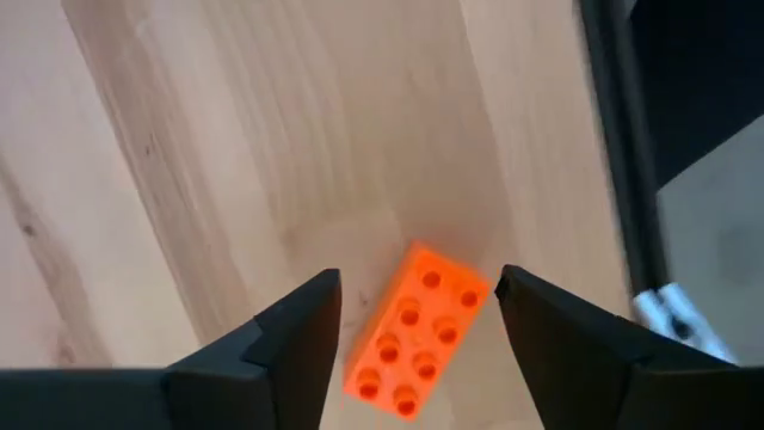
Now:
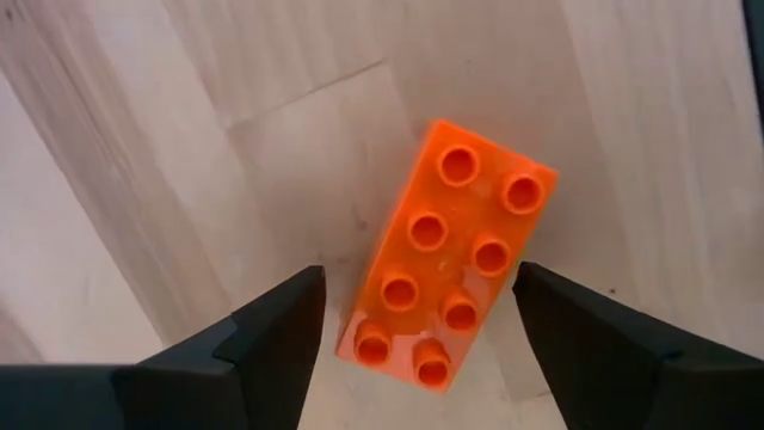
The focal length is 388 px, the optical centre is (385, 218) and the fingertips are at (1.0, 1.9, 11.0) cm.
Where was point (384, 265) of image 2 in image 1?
[381, 336]
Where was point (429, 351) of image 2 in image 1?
[405, 393]
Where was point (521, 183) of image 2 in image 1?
[468, 293]
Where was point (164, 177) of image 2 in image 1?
[232, 259]
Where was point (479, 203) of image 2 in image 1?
[443, 302]
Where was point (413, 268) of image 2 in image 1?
[399, 339]
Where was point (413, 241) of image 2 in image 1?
[401, 322]
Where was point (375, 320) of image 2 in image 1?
[371, 370]
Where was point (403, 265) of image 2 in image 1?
[393, 337]
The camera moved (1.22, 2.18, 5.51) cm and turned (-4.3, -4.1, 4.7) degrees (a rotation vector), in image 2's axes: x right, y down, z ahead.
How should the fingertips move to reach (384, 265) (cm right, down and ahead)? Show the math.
Same point in image 1: (381, 336)
Lens distortion: small
With the camera's turn undone = (381, 336) rotated by (4.3, 4.1, -4.7) degrees = (417, 304)
Parallax in y = 304 - 265 = 39 px
Pixels from centre = 304 - 218 = 86 px
Depth = (focal length * move down - pixels from centre * move ahead) / parallax = (388 * 2.18 - 86 * 5.51) / 39 = (845.84 - 473.86) / 39 = 371.98 / 39 = 9.5 cm
Right of the camera = (x - centre x) * depth / focal length = (384 - 385) * 9.5 / 388 = 0.0 cm
Down from the camera = (y - centre y) * depth / focal length = (265 - 218) * 9.5 / 388 = 1.2 cm
Offset = (right, down, depth) - fingertips = (0.0, 1.2, 9.5) - (1.0, 1.9, 11.0) = (-1.0, -0.7, -1.5) cm
Would closing now pinch that exact spot? maybe
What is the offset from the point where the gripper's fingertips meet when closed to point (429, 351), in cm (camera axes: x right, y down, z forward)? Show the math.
Same point in image 1: (405, 393)
Lens distortion: small
With the camera's turn undone = (405, 393) rotated by (4.3, 4.1, -4.7) degrees = (445, 357)
Parallax in x = 445 - 429 = 16 px
Pixels from centre = 445 - 385 = 60 px
Depth = (focal length * move right - pixels from centre * move ahead) / parallax = (388 * 1.22 - 60 * 5.51) / 16 = (473.36 - 330.6) / 16 = 142.76 / 16 = 8.9 cm
Right of the camera = (x - centre x) * depth / focal length = (429 - 385) * 8.9 / 388 = 1.0 cm
Down from the camera = (y - centre y) * depth / focal length = (351 - 218) * 8.9 / 388 = 3.1 cm
Offset = (right, down, depth) - fingertips = (1.0, 3.1, 8.9) - (1.0, 1.9, 11.0) = (0.0, 1.2, -2.1) cm
Would closing now pinch that exact spot? yes
